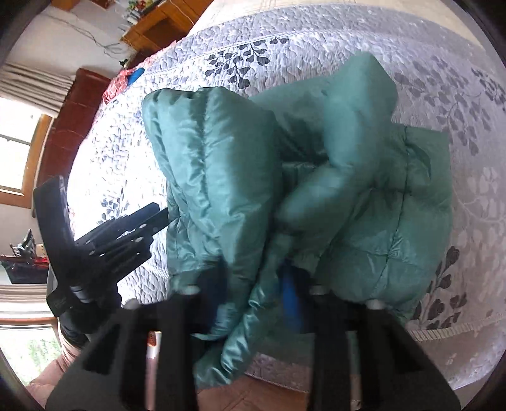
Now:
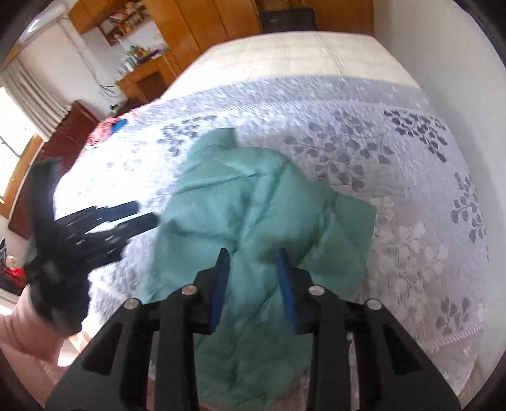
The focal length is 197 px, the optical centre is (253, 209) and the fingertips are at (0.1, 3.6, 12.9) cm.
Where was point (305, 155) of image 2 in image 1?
[423, 101]
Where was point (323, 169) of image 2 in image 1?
[445, 122]
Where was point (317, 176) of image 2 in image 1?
[441, 128]
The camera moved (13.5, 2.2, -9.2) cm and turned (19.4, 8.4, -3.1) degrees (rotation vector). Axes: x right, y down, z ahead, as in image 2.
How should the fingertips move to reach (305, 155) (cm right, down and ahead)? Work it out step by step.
In image 1: (423, 101)
Lens distortion: too large to triangulate
Estimated depth ≈ 33.7 cm
Right of the camera ≈ 9.3 cm
Down from the camera ≈ -9.9 cm
Offset = (right, down, depth) - fingertips = (9.3, -9.9, 33.7) - (0.1, 3.6, 12.9) = (9.2, -13.5, 20.8) cm
Between the fingers? no
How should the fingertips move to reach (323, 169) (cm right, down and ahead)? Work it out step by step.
In image 1: (445, 122)
Lens distortion: too large to triangulate
Estimated depth ≈ 30.9 cm
Right of the camera ≈ 11.7 cm
Down from the camera ≈ -6.8 cm
Offset = (right, down, depth) - fingertips = (11.7, -6.8, 30.9) - (0.1, 3.6, 12.9) = (11.6, -10.4, 18.0) cm
Between the fingers? no
